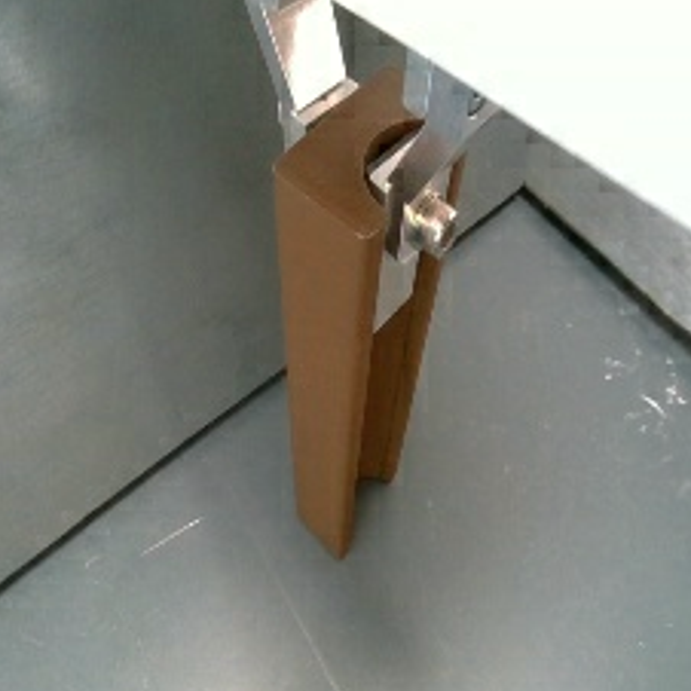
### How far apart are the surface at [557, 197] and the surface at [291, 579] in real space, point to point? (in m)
Roughly 0.254 m.

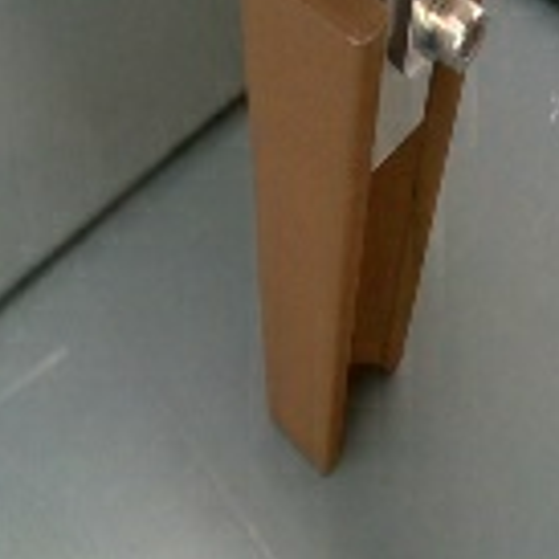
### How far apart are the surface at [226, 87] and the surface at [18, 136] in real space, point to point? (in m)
Roughly 0.092 m.

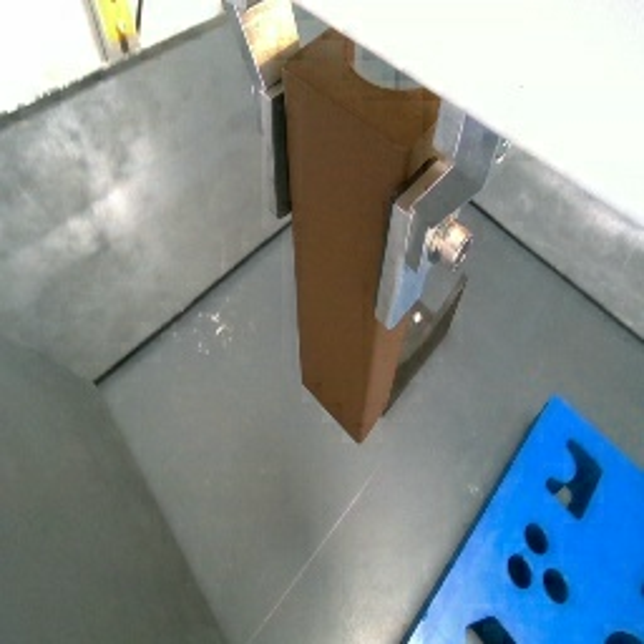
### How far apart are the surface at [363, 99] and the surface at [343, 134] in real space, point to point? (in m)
Roughly 0.010 m.

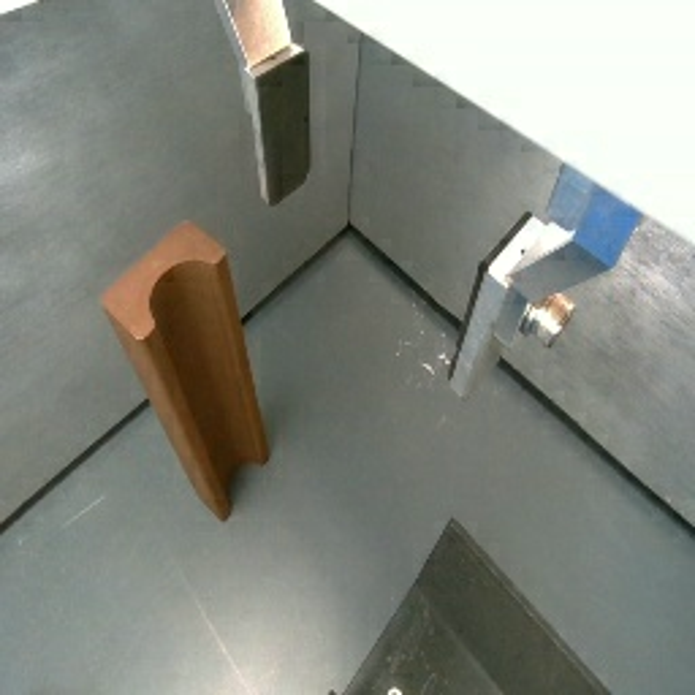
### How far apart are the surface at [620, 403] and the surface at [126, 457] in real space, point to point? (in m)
Roughly 0.351 m.

